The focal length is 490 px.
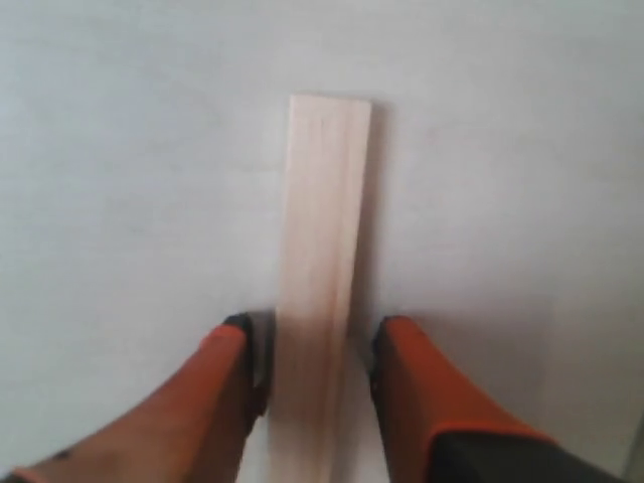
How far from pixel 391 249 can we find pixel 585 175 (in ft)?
0.161

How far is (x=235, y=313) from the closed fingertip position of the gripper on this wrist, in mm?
22

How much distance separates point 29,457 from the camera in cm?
12.9

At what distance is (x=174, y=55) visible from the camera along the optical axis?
0.356ft

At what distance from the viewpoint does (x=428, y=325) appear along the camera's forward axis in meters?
0.126

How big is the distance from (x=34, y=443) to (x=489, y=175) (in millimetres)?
132

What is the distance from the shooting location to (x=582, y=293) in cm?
12.6

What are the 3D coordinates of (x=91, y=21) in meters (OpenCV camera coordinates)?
(-0.049, -0.042, 0.106)

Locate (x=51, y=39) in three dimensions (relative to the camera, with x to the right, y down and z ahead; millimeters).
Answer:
(-57, -38, 106)

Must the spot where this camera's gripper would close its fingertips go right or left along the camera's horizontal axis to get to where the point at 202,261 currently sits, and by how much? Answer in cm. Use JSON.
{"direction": "left", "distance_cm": 2.8}

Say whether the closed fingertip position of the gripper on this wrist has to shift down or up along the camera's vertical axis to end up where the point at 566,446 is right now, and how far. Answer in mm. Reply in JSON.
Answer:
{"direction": "down", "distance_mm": 29}

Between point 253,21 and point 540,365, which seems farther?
point 540,365

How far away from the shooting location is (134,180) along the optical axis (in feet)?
0.375

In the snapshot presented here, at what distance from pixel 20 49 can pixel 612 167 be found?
13.6 centimetres

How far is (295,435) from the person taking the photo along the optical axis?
11.5 cm

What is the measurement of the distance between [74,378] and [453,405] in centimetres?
9.4

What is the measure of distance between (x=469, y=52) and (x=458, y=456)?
8.3 cm

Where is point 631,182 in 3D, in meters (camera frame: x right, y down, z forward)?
(0.075, -0.009, 0.121)

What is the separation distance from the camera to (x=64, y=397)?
0.126 m

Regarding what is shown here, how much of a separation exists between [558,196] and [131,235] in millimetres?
102

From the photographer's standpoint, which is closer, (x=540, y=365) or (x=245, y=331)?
(x=245, y=331)

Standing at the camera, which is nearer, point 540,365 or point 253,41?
point 253,41

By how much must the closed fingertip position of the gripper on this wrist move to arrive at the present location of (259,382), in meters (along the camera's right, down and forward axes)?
(-0.015, 0.008, 0.003)

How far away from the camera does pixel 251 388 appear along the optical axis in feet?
0.377

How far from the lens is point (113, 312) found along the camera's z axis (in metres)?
0.121
